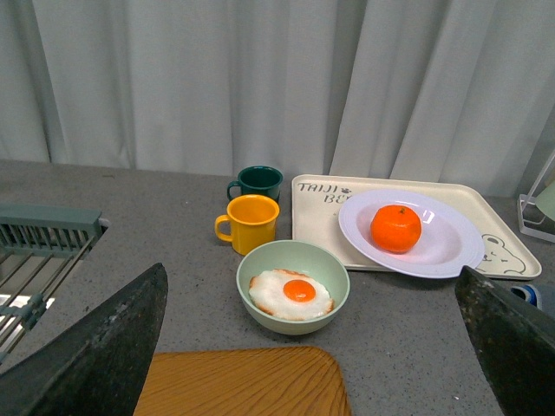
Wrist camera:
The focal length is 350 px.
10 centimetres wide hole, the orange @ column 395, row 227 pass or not Yes.
